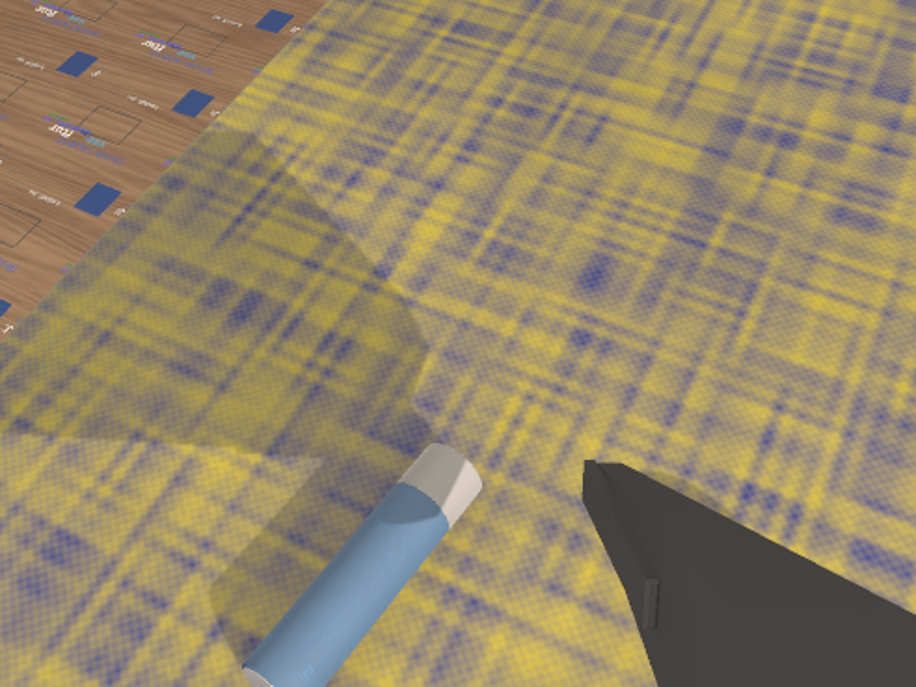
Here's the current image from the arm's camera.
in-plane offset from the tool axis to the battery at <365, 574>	1.3 cm to the right and 1.9 cm down
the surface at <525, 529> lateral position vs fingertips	3.8 cm to the right
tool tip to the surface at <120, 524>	4.5 cm
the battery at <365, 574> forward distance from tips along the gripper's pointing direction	1.0 cm
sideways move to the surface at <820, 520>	8.2 cm to the right
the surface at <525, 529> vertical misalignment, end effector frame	1.9 cm down
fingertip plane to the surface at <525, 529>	2.4 cm
